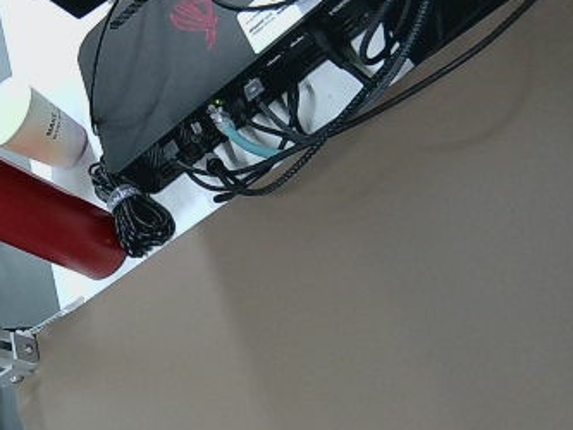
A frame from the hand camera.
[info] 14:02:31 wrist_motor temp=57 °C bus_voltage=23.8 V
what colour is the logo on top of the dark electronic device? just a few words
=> red or pinkish red
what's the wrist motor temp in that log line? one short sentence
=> the wrist motor temp is 57 °c.
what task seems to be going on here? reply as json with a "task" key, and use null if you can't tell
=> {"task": null}
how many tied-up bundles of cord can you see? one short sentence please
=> there is one tied-up bundle of cord.
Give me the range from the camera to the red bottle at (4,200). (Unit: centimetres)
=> 62.9
